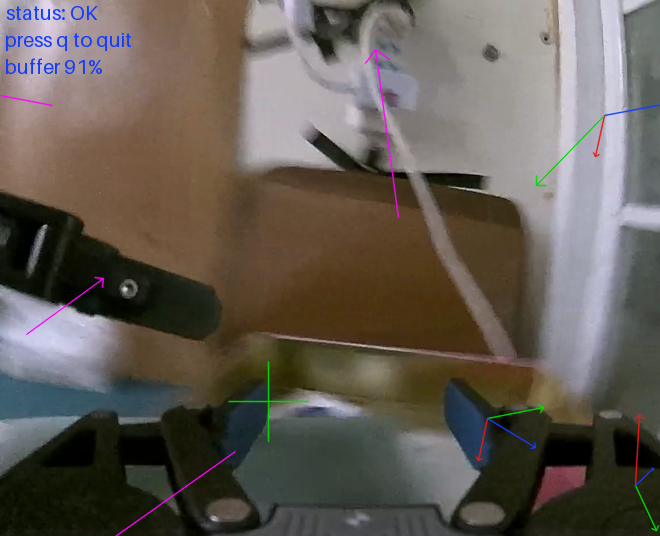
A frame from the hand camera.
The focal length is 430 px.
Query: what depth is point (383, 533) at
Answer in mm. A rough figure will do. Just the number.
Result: 50
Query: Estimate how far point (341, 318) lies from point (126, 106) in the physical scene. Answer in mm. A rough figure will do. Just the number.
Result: 346
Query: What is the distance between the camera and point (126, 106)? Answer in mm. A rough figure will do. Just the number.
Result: 430
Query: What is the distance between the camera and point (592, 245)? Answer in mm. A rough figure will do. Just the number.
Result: 424
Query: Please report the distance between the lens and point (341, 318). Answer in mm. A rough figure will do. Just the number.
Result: 431
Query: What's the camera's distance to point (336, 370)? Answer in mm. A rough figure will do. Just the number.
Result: 372
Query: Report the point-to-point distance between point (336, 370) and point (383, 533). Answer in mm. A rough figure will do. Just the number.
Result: 326
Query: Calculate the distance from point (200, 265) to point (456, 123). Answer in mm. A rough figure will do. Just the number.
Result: 321
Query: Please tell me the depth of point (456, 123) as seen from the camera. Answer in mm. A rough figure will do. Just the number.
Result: 442
